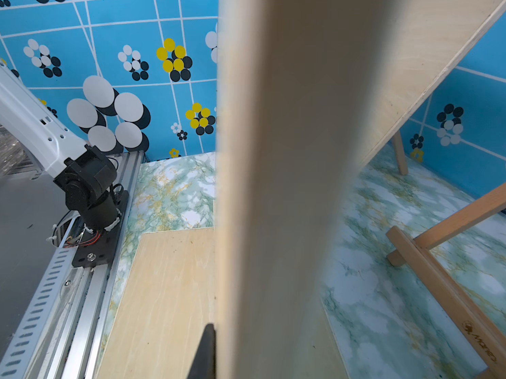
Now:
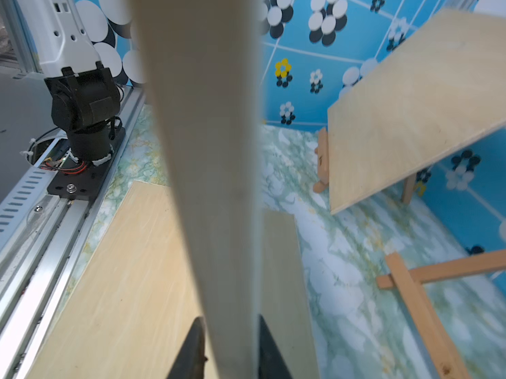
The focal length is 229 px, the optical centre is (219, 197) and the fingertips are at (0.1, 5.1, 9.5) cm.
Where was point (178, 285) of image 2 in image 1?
[195, 316]
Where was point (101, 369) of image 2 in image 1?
out of view
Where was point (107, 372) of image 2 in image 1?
out of view
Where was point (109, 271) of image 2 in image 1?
[134, 319]
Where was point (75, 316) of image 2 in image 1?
[112, 367]
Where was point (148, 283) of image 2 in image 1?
[169, 320]
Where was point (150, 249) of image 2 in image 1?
[166, 289]
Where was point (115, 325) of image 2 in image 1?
[146, 365]
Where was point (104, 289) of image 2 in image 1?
[132, 336]
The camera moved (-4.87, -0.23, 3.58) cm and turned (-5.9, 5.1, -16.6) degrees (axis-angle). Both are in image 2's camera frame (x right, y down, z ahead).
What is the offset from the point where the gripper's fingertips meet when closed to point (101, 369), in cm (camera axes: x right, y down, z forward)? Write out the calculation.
Same point in image 1: out of view, so can't triangulate
Estimated depth ≈ 22.3 cm
Right of the camera ≈ -11.6 cm
Down from the camera ≈ 15.7 cm
Offset = (right, down, depth) - fingertips = (-11.6, 15.7, 22.3) - (0.1, 5.1, 9.5) = (-11.7, 10.6, 12.8) cm
If I closed now, would that point be between the fingertips? no
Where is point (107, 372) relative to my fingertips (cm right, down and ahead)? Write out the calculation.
Same point in image 1: out of view, so can't triangulate
Estimated depth ≈ 22.3 cm
Right of the camera ≈ -11.0 cm
Down from the camera ≈ 15.9 cm
Offset = (right, down, depth) - fingertips = (-11.0, 15.9, 22.3) - (0.1, 5.1, 9.5) = (-11.1, 10.8, 12.8) cm
If I closed now, would that point be between the fingertips? no
